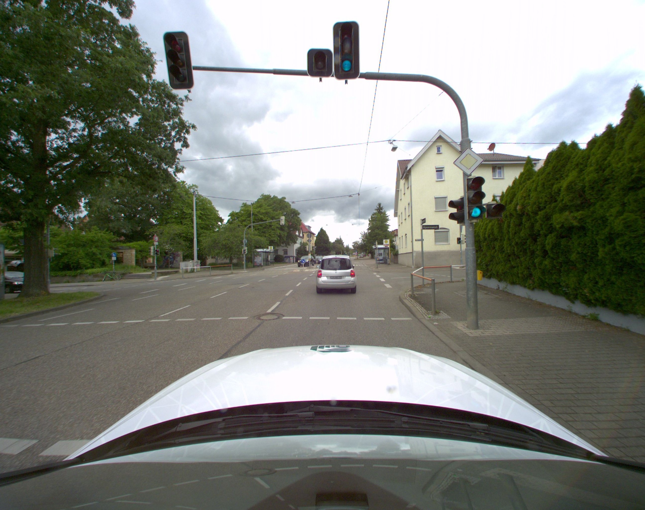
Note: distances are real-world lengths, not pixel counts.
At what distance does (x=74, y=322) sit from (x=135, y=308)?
1588 millimetres

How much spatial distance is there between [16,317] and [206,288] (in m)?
6.96

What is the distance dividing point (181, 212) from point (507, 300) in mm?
44598

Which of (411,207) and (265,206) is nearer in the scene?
(411,207)

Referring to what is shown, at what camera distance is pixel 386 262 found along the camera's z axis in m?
34.5

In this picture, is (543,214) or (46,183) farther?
(46,183)

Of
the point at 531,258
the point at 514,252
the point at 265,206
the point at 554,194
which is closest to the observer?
the point at 554,194

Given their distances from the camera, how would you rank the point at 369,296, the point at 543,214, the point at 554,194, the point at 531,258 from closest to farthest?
the point at 554,194
the point at 543,214
the point at 531,258
the point at 369,296

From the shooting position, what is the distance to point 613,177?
12.5 ft

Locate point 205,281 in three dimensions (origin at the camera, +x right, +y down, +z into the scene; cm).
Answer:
(-935, 212, 1852)

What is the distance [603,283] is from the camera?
4.28 metres

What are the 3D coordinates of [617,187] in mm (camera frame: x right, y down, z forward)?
(4541, -1013, 3769)

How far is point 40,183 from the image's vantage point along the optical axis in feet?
31.5

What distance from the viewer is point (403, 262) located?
99.8 feet

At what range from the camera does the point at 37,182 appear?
9.76 m

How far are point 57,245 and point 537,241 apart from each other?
1800cm

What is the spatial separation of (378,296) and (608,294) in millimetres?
5772

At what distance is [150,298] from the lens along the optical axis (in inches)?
408

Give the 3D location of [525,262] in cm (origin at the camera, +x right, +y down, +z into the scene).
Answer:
(546, 25, 665)

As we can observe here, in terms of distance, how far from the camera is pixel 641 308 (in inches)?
149

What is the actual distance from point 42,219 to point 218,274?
17949 mm

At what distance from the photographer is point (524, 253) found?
677cm
